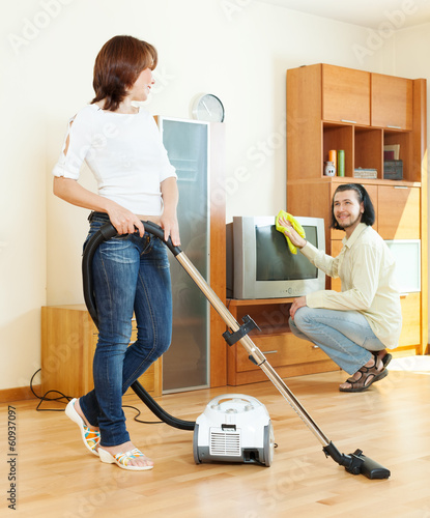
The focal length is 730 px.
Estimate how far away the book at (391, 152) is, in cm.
536.3
